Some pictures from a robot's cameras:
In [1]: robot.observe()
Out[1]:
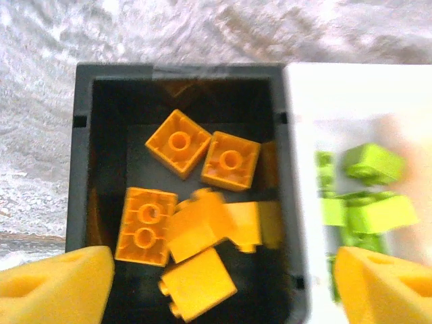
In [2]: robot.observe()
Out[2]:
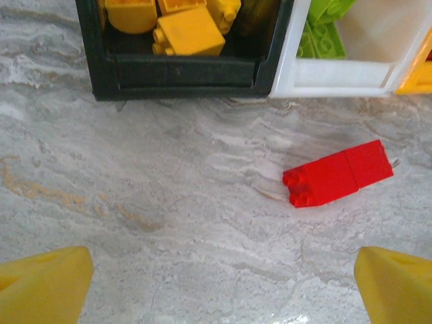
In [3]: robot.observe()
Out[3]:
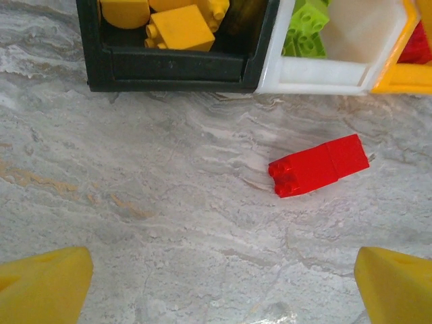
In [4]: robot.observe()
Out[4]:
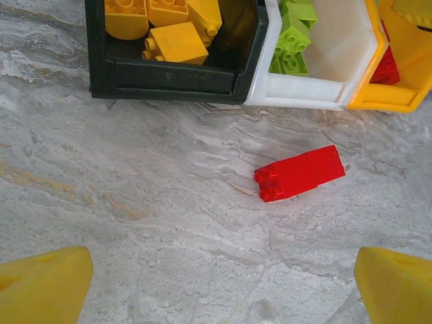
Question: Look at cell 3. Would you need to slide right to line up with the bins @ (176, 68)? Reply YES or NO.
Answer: NO

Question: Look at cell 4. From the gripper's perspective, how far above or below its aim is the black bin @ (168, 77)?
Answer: Should be 1.7 inches up.

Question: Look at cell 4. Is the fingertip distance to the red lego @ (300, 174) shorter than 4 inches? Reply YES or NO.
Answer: NO

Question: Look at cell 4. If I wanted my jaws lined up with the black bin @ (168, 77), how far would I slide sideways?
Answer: Just about 1.6 inches to the left.

